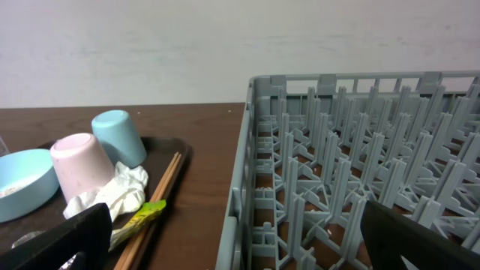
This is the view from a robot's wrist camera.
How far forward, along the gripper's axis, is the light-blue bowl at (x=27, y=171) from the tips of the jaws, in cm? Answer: 25
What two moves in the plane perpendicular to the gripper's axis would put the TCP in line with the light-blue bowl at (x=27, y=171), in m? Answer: 0.33 left, 0.14 down
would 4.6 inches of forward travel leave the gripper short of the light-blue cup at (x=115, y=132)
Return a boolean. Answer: true
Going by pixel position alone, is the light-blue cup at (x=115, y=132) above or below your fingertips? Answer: above
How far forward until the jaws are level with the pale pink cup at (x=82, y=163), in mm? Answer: 190
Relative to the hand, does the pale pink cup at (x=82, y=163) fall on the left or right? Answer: left
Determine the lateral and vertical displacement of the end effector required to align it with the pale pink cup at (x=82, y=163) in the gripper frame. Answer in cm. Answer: 20 left, 9 down
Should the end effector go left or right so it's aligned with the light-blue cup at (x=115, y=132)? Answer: left
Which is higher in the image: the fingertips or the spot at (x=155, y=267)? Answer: the fingertips
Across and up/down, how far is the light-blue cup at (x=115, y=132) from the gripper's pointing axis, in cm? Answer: 19 left, 8 down
